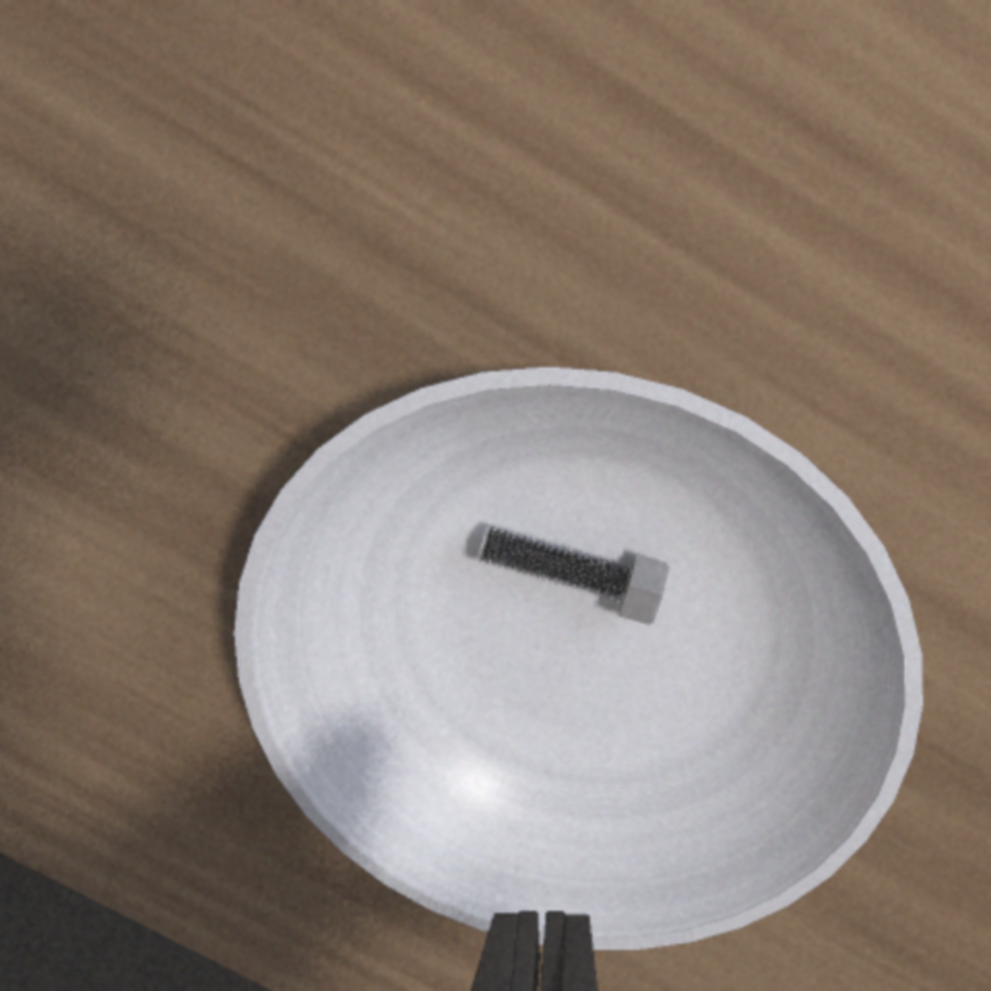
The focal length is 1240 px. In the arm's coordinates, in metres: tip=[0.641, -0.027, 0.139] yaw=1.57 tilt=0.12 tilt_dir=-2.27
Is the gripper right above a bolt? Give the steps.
Bolt: pixel (583, 570)
Spot straight below the gripper: (630, 519)
Gap right in the image ≈ -0.008 m
Gap up in the image ≈ -0.006 m
Image right, in the arm's axes = (cos(yaw), sin(yaw)) = (cos(1.57), sin(1.57)) = (0.001, 1.000)
Image up, in the arm's axes = (-sin(yaw), cos(yaw)) = (-1.000, 0.001)
Move = gap right * image right + gap up * image up = -0.008 * (0.001, 1.000) + (-0.006) * (-1.000, 0.001) = (0.006, -0.008) m
Goal = tip + move = (0.641, -0.027) + (0.006, -0.008) = (0.647, -0.035) m
Length of the move = sqrt(0.006^2 + (-0.008)^2) = 0.010 m
Lined up (within 0.02 m)? 0.010 < 0.02, so yes
